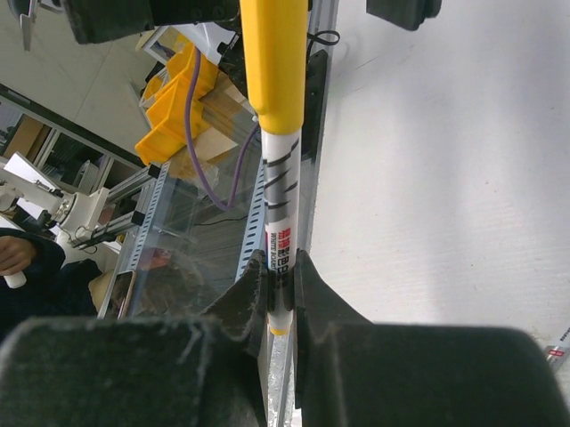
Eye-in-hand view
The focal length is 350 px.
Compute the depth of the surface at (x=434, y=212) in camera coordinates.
12.1 in

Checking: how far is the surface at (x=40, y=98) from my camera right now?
85.4 in

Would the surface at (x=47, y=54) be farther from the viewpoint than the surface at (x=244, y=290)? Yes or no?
yes

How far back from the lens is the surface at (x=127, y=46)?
102.5 in

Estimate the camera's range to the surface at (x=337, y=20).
21.7 in

